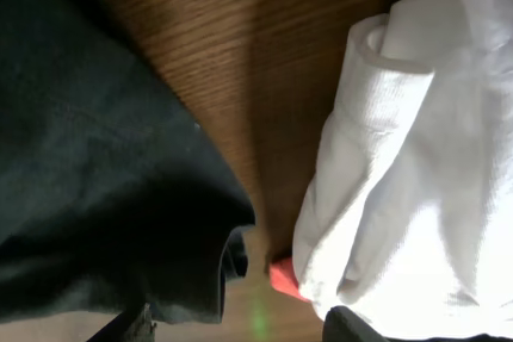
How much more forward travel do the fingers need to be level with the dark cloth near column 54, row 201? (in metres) about 0.057 m
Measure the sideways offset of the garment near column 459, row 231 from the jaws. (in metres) right by 0.060 m
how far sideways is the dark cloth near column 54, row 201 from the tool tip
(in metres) left by 0.069 m
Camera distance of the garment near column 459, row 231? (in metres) about 0.104 m
